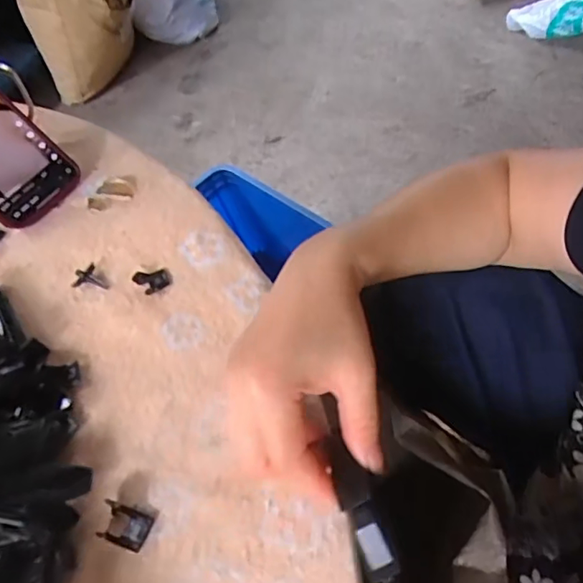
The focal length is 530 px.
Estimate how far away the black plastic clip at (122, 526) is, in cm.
28.6
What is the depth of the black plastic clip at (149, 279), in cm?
39.1
